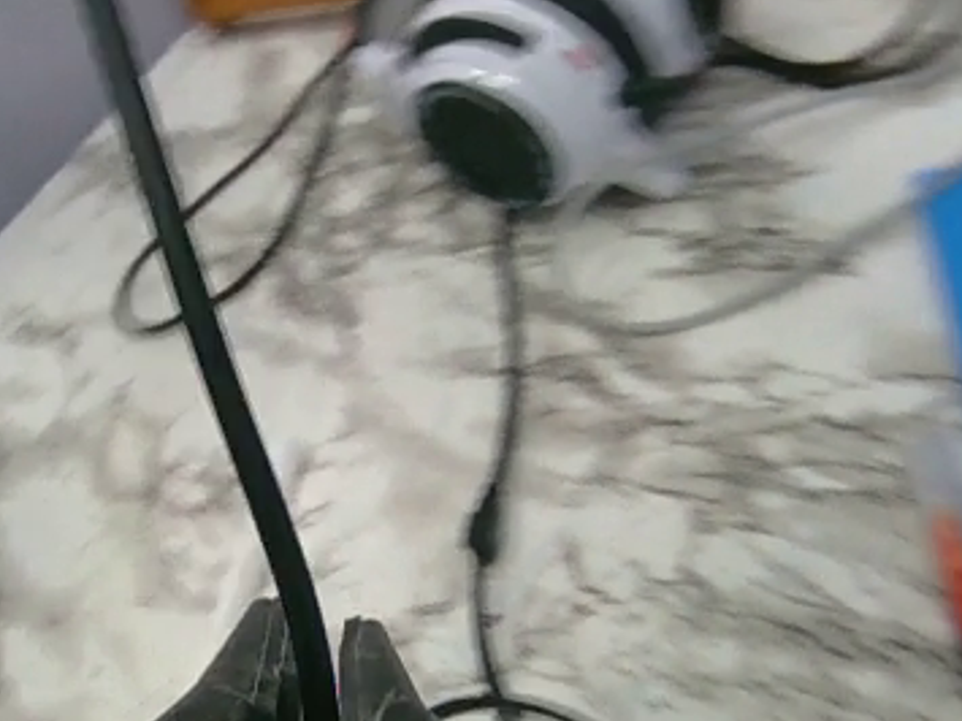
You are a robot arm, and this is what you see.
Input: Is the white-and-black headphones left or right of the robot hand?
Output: Right for the white-and-black headphones.
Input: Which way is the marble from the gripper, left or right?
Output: Left!
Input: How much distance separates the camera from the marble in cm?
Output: Its depth is about 50.6 cm.
